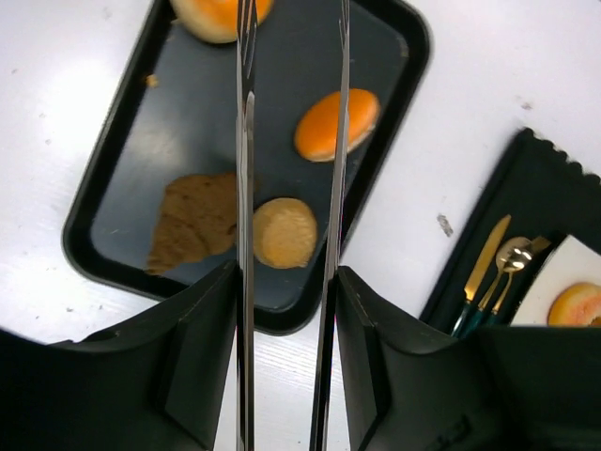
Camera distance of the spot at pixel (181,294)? around 107 millimeters
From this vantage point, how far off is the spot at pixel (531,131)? around 412 millimeters
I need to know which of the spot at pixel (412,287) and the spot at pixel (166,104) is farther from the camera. the spot at pixel (412,287)
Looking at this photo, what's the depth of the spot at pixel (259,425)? around 411 millimeters
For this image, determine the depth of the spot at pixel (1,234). around 309 millimeters
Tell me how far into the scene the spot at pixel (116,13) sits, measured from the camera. around 300 millimeters
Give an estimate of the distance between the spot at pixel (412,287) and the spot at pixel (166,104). around 322 millimeters
